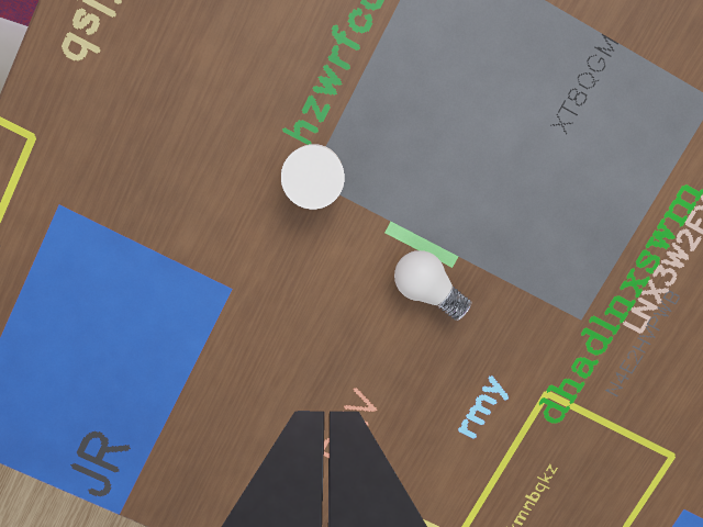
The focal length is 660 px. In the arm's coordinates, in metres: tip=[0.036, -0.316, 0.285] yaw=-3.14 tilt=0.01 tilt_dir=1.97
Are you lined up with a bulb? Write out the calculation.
Bulb: at (430, 283)
Where the gripper would land: (328, 257)
Gap right in the image ≈ 0.051 m
Gap up in the image ≈ -0.008 m
Image right, in the arm's axes = (cos(yaw), sin(yaw)) = (cos(-3.14), sin(-3.14)) = (-1.000, -0.002)
Image up, in the arm's axes = (-sin(yaw), cos(yaw)) = (0.002, -1.000)
Move = gap right × image right + gap up × image up = 0.051 × (-1.000, -0.002) + (-0.008) × (0.002, -1.000) = (-0.051, 0.008) m
Goal = tip + move = (0.036, -0.316) + (-0.051, 0.008) = (-0.015, -0.308) m
Length of the move = √((-0.051)² + 0.008²) = 0.052 m
Lined up (within 0.02 m)? 0.052 ≥ 0.02, so no
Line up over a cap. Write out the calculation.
Cap: at (312, 176)
Where the gripper would land: (328, 257)
Gap right in the image ≈ -0.008 m
Gap up in the image ≈ 0.044 m
Image right, in the arm's axes = (cos(yaw), sin(yaw)) = (cos(-3.14), sin(-3.14)) = (-1.000, -0.002)
Image up, in the arm's axes = (-sin(yaw), cos(yaw)) = (0.002, -1.000)
Move = gap right × image right + gap up × image up = -0.008 × (-1.000, -0.002) + 0.044 × (0.002, -1.000) = (0.008, -0.044) m
Goal = tip + move = (0.036, -0.316) + (0.008, -0.044) = (0.044, -0.360) m
Length of the move = √(0.008² + (-0.044)²) = 0.045 m
Lined up before the move (within 0.02 m)? 0.045 ≥ 0.02, so no
